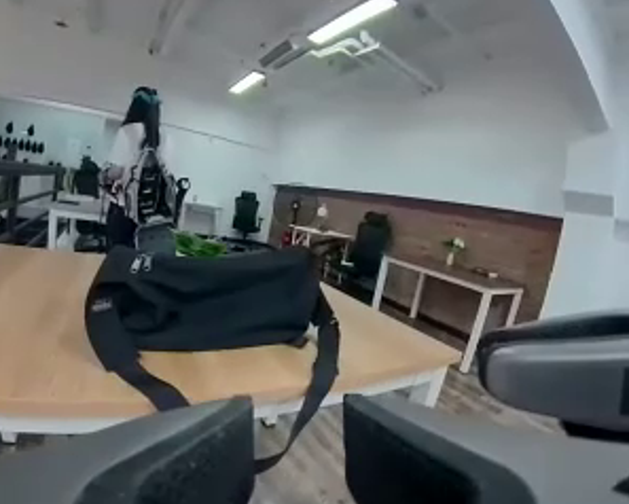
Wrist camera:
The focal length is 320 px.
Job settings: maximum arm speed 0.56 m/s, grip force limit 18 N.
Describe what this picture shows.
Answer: A black item with a strap lies on a light wood table in front of a gripper, in a white-walled room with desks, office chairs and a long-haired person in the background.
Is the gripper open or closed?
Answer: The gripper is open.
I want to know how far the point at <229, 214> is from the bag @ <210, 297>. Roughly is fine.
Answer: 6.1 meters
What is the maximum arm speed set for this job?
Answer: 0.56 m/s
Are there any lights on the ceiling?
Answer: Yes, there are lit lights on the ceiling.
